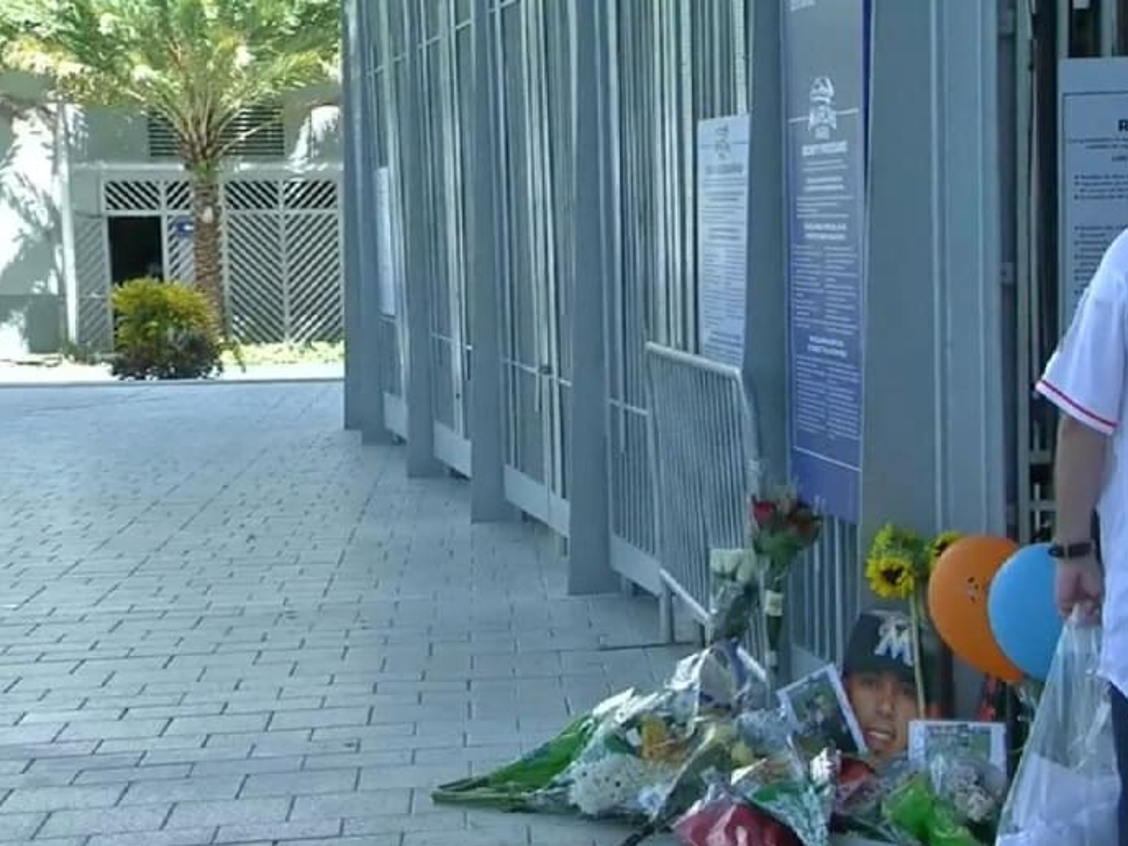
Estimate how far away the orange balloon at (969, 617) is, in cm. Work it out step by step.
Edges: (982, 534), (987, 678)
True size ≈ 36.6 cm
Size in pixels = √((987 − 982)² + (678 − 534)²) = 144 px
Focal length ≈ 2040 px
Depth = focal length × true size ÷ size in pixels = 2040 × 36.6 ÷ 144 = 518.5 cm
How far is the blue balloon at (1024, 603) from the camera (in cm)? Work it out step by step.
Edges: (1024, 545), (1042, 682)
True size ≈ 33.0 cm
Size in pixels = √((1042 − 1024)² + (682 − 545)²) = 138 px
Depth = focal length × true size ÷ size in pixels = 2040 × 33.0 ÷ 138 = 487.8 cm
